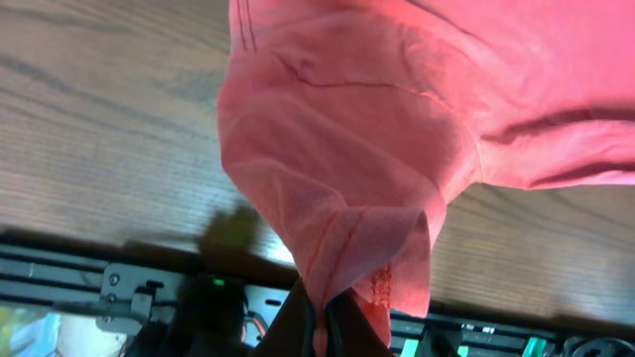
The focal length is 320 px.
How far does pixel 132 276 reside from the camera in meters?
0.29

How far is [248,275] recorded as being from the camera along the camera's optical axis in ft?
1.09

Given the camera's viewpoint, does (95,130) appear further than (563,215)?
No

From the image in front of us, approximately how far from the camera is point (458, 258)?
0.36m

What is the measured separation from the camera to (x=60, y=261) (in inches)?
11.28

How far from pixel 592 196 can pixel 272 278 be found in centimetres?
38.1

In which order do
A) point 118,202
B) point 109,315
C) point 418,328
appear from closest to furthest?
point 109,315 → point 118,202 → point 418,328

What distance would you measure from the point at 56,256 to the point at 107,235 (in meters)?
0.04

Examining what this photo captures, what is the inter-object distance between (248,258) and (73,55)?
0.24 m

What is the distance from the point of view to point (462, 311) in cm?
37.2

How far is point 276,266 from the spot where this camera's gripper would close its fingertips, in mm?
250

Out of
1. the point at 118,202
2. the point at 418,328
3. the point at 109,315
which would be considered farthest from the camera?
the point at 418,328

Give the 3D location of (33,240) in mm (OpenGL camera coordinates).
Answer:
(-267, -57, -297)

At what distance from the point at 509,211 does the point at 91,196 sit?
0.43 metres

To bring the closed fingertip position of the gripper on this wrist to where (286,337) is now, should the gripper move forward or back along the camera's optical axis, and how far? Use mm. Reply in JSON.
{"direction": "back", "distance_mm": 35}

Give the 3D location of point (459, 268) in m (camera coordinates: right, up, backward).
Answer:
(0.159, -0.101, -0.365)

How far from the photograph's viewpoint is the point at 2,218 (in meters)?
0.29

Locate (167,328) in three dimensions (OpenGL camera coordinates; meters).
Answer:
(-0.129, -0.126, -0.269)

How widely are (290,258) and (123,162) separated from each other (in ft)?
0.60

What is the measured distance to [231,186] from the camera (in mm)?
314

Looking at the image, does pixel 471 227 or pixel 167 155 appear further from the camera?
pixel 471 227

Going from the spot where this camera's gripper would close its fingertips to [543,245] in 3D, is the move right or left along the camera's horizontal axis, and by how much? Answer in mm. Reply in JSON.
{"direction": "right", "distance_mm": 264}

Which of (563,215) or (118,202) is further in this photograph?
(563,215)

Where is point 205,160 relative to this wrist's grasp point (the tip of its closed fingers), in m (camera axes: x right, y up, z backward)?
(-0.108, 0.052, -0.211)

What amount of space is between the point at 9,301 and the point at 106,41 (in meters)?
0.25

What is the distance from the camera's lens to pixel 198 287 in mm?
291

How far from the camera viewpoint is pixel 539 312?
39.2 centimetres
